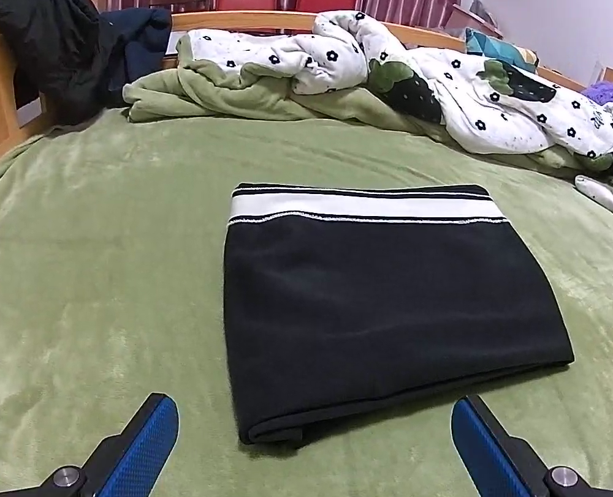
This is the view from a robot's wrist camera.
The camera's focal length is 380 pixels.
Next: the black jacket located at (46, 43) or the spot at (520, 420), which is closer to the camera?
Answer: the spot at (520, 420)
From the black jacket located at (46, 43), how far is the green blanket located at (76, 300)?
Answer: 66.8 cm
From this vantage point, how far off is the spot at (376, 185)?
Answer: 59.9 cm
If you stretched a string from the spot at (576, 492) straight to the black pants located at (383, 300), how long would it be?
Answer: 27.1 cm
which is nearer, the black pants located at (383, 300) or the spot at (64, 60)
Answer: the black pants located at (383, 300)
